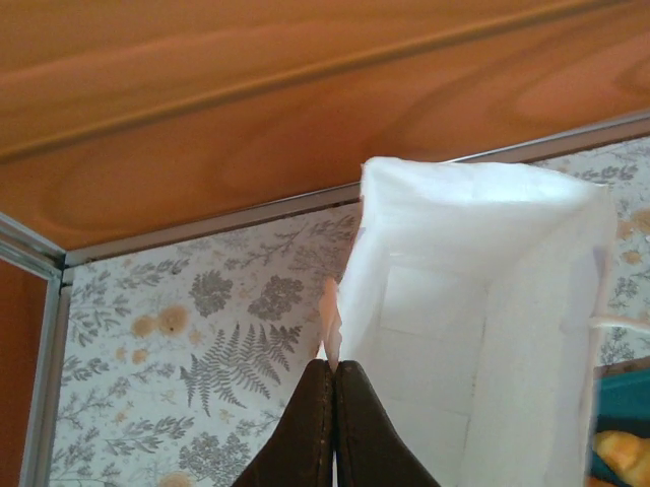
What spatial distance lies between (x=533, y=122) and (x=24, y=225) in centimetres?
71.1

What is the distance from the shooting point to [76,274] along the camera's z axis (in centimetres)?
55.8

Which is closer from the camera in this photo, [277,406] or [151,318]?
[277,406]

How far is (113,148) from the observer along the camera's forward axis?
44.6 cm

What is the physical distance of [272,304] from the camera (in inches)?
19.67

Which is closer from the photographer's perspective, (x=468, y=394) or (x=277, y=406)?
(x=468, y=394)

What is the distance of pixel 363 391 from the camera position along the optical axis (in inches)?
2.93

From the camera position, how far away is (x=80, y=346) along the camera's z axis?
1.673 feet

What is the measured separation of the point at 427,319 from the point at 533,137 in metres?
0.339

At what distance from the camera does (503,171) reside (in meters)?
0.242

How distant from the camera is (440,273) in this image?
421 mm

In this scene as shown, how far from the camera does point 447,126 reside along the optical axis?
0.518 meters

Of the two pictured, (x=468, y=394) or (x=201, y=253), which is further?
(x=201, y=253)

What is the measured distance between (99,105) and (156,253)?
223 millimetres

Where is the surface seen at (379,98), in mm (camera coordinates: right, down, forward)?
(62, -166, 457)

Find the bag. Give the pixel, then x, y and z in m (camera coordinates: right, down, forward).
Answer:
(477,305), at (0.158, 0.066, 0.410)

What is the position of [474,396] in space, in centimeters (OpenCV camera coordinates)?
(14.5, 15.0, 38.4)

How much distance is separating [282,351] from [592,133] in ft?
1.692
